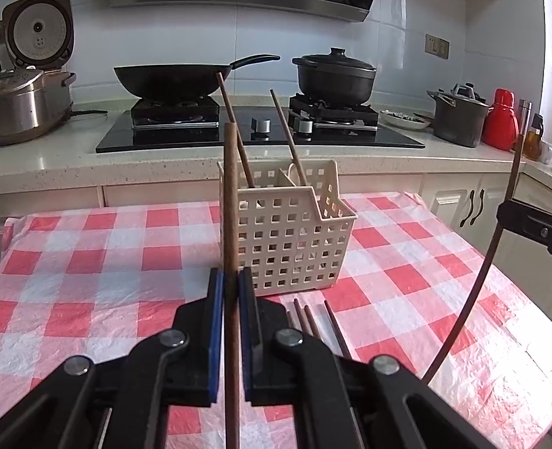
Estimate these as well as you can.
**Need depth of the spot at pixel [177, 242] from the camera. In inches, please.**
It's 18.1 inches away.

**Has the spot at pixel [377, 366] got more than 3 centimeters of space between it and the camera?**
yes

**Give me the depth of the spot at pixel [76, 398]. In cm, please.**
5.2 centimeters or so.

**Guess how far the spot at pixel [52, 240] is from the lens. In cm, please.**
The spot at pixel [52, 240] sits about 40.9 centimeters away.

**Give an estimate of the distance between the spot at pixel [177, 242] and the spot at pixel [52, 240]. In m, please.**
That's roughly 0.216 meters.

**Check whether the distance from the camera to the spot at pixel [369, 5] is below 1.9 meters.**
yes

